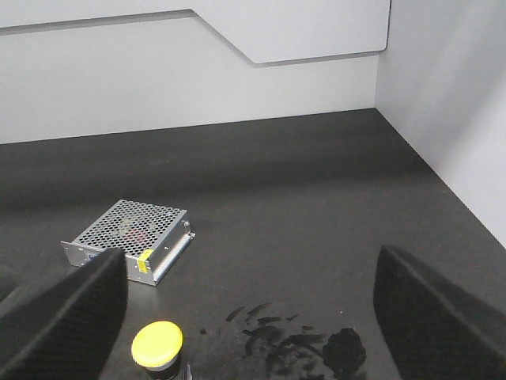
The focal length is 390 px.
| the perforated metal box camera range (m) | 0.480 |
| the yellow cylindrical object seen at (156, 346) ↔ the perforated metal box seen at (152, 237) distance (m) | 0.193 |
